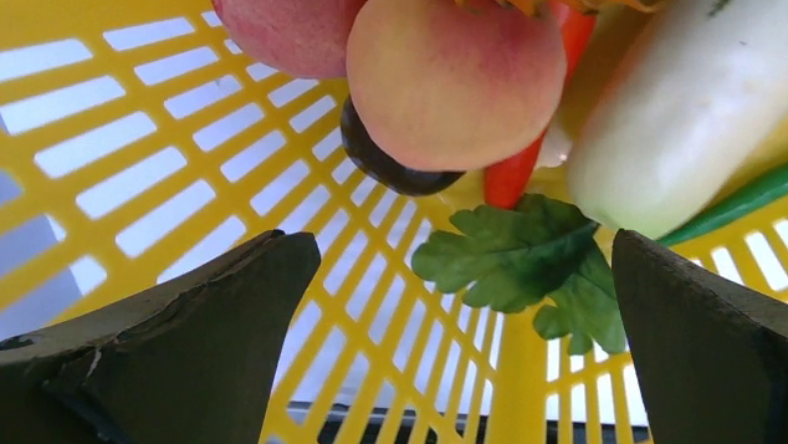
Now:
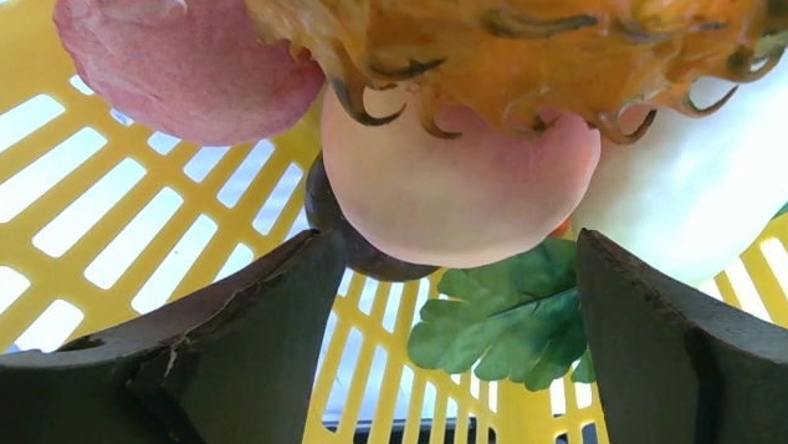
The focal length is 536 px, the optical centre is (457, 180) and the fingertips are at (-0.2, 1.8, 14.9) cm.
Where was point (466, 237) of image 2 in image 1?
[465, 133]
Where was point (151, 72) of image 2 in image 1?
[273, 7]
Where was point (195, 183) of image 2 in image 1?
[275, 107]
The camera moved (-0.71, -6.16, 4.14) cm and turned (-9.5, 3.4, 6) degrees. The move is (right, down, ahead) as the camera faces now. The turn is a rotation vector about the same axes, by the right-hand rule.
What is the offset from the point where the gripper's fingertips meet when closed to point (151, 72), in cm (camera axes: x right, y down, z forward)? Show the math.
Match in image 1: (273, 7)
Lens distortion: small
With the camera's turn undone = (273, 7) rotated by (9.5, -3.4, -6) degrees = (199, -79)
Parallax in y = -79 - 72 = -151 px
Pixels from centre = -79 - 180 = -259 px
Depth = (focal length × move down - pixels from centre × move ahead) / parallax = (536 × (-6.16) - (-259) × 4.14) / (-151) = (-3301.76 - (-1072.26)) / (-151) = -2229.5 / (-151) = 14.8 cm
Right of the camera ≈ -8.6 cm
Down from the camera ≈ -3.0 cm
Offset = (right, down, depth) - fingertips = (-8.6, -3.0, 14.8) - (-0.2, 1.8, 14.9) = (-8.4, -4.8, -0.1) cm
Between the fingers? no
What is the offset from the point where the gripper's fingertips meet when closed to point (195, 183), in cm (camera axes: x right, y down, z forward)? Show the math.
Match in image 1: (275, 107)
Lens distortion: small
With the camera's turn undone = (275, 107) rotated by (9.5, -3.4, -6) degrees = (220, 34)
Parallax in y = 34 - 183 = -149 px
Pixels from centre = 34 - 180 = -146 px
Depth = (focal length × move down - pixels from centre × move ahead) / parallax = (536 × (-6.16) - (-146) × 4.14) / (-149) = (-3301.76 - (-604.44)) / (-149) = -2697.32 / (-149) = 18.1 cm
Right of the camera = (x - centre x) × depth / focal length = (195 - 457) × 18.1 / 536 = -8.8 cm
Down from the camera = (y - centre y) × depth / focal length = (183 - 180) × 18.1 / 536 = 0.1 cm
Offset = (right, down, depth) - fingertips = (-8.8, 0.1, 18.1) - (-0.2, 1.8, 14.9) = (-8.6, -1.7, 3.2) cm
Between the fingers? no
